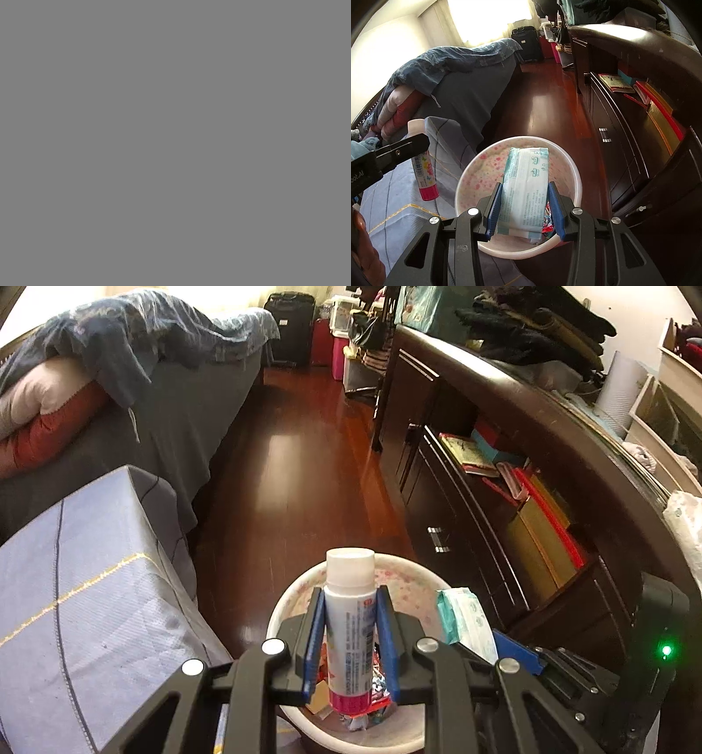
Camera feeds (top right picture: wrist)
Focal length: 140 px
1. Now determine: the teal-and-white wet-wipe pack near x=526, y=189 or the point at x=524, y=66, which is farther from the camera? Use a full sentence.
In this photo, of the teal-and-white wet-wipe pack near x=526, y=189 and the point at x=524, y=66, the more distant one is the point at x=524, y=66.
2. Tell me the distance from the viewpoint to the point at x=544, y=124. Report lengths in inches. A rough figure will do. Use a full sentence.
In camera coordinates, the point at x=544, y=124 has a depth of 37 inches.
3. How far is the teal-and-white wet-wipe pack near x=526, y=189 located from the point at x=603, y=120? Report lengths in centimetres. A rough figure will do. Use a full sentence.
The segment joining the teal-and-white wet-wipe pack near x=526, y=189 and the point at x=603, y=120 has a length of 55 centimetres.
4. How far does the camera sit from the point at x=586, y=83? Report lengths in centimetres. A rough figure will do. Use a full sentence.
Measured from the camera, the point at x=586, y=83 is 65 centimetres away.
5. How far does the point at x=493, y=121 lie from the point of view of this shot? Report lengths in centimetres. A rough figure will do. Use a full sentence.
The point at x=493, y=121 is at a depth of 112 centimetres.
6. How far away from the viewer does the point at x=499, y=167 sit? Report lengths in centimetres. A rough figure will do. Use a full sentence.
In this image, the depth of the point at x=499, y=167 is roughly 31 centimetres.
